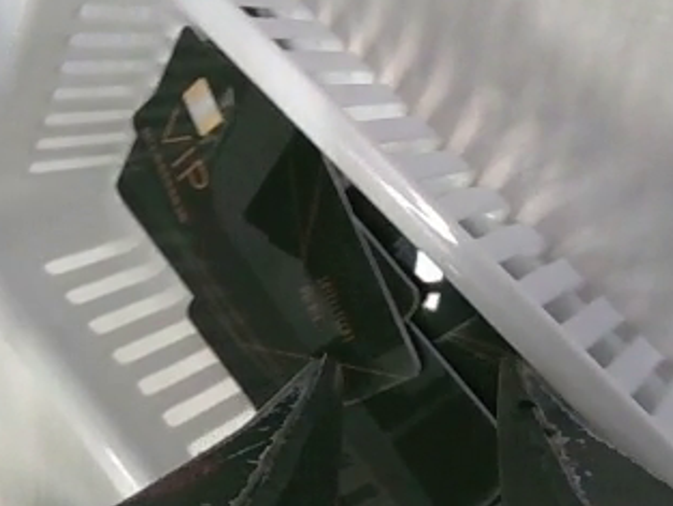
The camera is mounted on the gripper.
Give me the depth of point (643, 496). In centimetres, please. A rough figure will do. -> 8 cm
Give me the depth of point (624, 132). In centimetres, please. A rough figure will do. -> 14 cm
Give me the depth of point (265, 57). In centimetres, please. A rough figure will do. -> 14 cm
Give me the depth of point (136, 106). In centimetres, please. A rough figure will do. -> 21 cm
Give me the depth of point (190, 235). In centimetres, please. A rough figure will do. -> 20 cm
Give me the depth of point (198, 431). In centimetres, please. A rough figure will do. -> 21 cm
